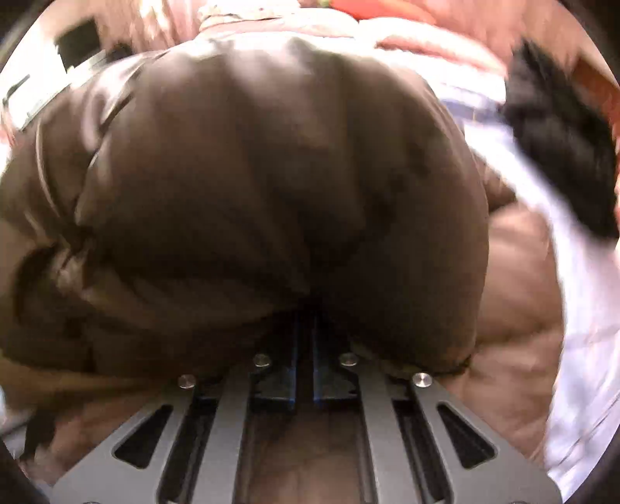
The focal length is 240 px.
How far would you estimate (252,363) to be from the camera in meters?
0.069

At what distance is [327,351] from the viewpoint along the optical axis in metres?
0.078

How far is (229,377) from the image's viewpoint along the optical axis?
0.200 feet

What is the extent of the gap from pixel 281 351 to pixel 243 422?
0.108 ft

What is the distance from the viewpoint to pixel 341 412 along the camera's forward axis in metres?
0.062

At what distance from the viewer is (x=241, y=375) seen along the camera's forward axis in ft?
0.205

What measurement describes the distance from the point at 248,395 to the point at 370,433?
3.4 centimetres

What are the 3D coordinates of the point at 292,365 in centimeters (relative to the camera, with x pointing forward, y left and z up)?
(7.2, 0.5, -3.7)

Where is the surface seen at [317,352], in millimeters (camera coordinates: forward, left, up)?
(79, -3, -35)

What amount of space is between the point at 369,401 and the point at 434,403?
0.019m

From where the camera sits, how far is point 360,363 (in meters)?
0.069

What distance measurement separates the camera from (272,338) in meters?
0.083

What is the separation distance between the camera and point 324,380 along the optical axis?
0.066 m

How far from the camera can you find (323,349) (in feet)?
0.257

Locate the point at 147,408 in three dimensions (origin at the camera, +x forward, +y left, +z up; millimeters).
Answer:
(44, 45, -43)
